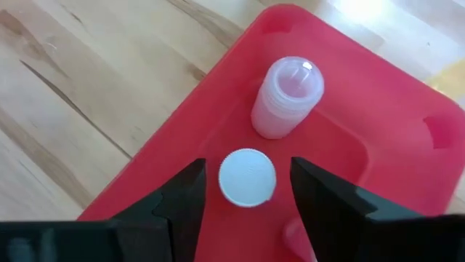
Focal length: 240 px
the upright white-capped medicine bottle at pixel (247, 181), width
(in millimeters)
25 mm.
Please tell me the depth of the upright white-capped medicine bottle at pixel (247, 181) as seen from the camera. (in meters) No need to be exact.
0.10 m.
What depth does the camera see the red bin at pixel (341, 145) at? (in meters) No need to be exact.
0.17 m.
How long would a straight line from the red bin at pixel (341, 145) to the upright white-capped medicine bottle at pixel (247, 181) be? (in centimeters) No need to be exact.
10 cm.
